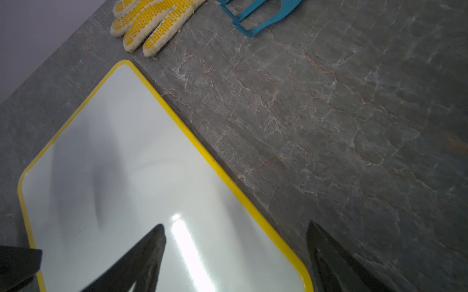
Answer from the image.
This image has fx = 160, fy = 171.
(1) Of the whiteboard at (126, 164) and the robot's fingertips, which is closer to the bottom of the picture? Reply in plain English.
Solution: The robot's fingertips are closer to the bottom edge than the whiteboard at (126, 164).
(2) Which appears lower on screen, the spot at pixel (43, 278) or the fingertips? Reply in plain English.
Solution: The spot at pixel (43, 278) is lower in the picture.
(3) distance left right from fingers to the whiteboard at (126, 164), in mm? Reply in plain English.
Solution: The TCP must translate sideways to align with the whiteboard at (126, 164), by 114 mm left.
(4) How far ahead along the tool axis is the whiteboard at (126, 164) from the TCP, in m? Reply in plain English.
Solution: The axial distance from the jaws to the whiteboard at (126, 164) is 0.079 m.
